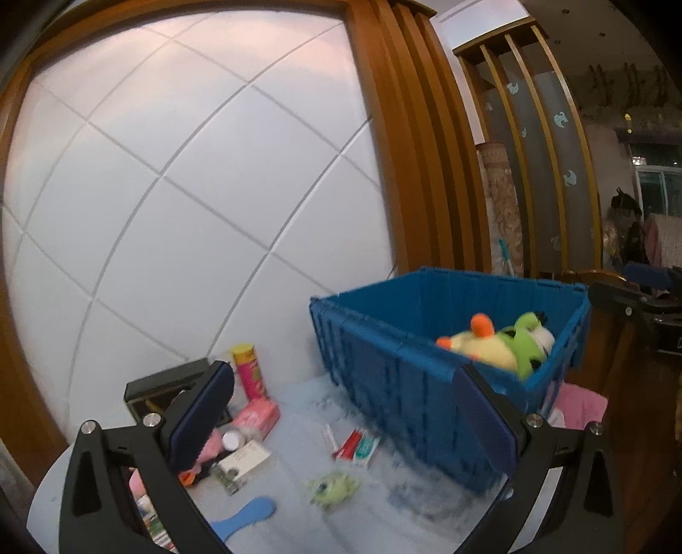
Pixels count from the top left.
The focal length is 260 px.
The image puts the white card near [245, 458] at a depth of 18.3 inches.
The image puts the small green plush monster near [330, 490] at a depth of 14.3 inches.
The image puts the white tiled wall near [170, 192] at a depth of 23.8 inches.
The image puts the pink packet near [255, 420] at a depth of 22.6 inches.
